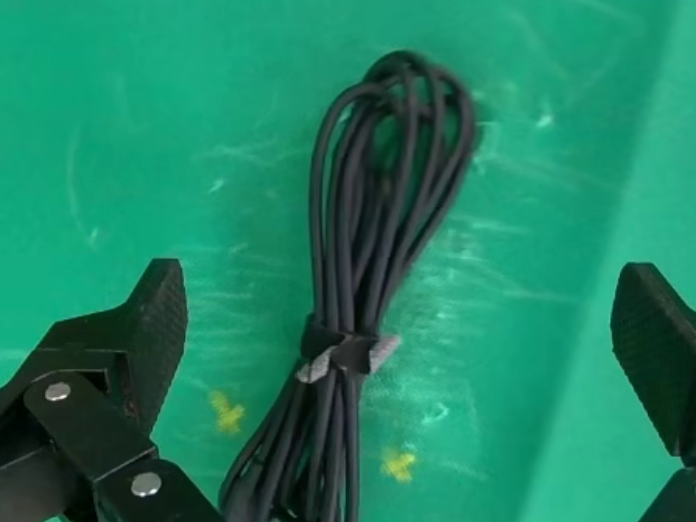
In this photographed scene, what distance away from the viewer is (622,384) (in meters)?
0.230

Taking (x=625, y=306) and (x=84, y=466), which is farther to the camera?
(x=625, y=306)

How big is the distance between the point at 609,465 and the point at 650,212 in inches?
3.47

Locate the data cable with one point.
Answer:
[379, 218]

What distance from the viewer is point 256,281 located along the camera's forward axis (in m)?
0.233

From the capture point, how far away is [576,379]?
230 millimetres

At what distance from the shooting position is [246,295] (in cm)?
23.4

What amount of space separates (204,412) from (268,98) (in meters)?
0.111

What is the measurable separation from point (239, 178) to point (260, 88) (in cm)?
3.1

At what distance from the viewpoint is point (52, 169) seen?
0.762 ft

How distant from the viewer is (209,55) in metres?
0.223

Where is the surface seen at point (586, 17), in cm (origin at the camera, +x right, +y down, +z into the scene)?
(7.6, -7.8, 21.2)

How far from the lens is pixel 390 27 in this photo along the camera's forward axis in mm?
217

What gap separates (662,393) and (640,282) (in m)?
0.024

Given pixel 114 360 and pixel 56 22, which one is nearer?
pixel 114 360

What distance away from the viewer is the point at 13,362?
0.244 m

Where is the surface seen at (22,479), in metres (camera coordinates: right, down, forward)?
(-0.050, 0.033, 0.105)

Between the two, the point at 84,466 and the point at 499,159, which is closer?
the point at 84,466
